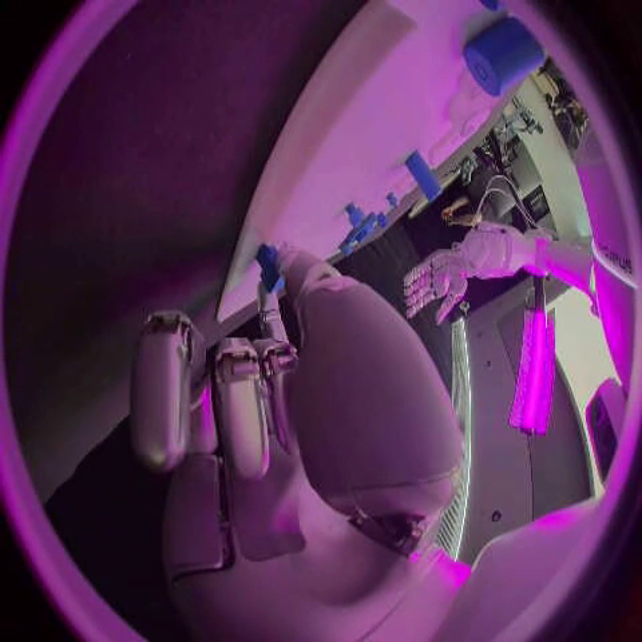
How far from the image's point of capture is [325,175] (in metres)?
0.083

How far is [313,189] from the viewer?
0.291ft

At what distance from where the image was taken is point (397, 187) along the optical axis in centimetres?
21.6

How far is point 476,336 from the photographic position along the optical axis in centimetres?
188.3

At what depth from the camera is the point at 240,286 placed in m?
0.151

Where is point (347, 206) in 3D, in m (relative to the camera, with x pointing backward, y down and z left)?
(-0.138, -0.076, -0.026)

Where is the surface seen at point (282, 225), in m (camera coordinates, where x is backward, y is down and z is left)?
(-0.103, -0.046, 0.020)

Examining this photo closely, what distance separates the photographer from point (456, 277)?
1.047 ft

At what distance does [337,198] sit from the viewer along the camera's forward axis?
0.391 ft

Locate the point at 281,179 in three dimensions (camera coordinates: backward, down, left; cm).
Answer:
(-7.1, -5.0, 1.5)

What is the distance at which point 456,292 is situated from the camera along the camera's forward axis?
0.317 meters

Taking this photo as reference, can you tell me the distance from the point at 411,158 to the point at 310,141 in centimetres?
11.9

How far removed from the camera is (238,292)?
0.160 m
